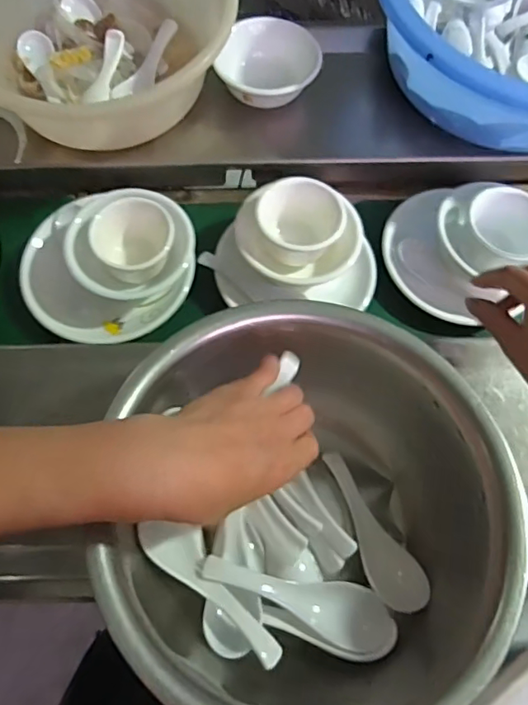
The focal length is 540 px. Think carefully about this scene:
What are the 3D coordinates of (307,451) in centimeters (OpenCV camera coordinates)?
(2.8, 6.4, 35.5)

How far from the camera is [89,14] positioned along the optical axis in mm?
545

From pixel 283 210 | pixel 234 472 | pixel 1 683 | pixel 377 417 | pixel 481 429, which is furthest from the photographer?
pixel 1 683

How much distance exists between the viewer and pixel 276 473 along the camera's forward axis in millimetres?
318

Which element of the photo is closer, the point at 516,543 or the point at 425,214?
the point at 516,543

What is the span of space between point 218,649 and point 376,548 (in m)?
0.121

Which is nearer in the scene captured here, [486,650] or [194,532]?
[486,650]

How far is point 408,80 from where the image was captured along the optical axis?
53.1 cm

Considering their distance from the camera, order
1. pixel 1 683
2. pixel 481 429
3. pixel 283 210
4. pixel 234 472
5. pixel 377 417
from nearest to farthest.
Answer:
pixel 234 472, pixel 481 429, pixel 377 417, pixel 283 210, pixel 1 683

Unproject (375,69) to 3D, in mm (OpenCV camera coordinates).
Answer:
(133, -337, 623)

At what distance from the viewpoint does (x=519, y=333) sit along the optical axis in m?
0.376

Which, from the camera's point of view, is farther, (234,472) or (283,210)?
(283,210)

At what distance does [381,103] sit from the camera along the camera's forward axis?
62.2 centimetres

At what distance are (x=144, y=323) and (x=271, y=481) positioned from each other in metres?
0.223

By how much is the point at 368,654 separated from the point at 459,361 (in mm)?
240

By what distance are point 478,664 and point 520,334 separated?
0.663 ft

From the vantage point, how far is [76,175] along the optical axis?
1.896 ft

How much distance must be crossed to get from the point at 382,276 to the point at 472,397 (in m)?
0.189

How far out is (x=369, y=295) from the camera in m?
0.504

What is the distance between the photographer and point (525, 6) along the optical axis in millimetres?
542

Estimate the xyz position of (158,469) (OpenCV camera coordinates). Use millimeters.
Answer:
(-52, 57, 264)

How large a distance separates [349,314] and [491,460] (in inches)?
4.97

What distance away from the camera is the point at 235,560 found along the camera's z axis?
1.186ft
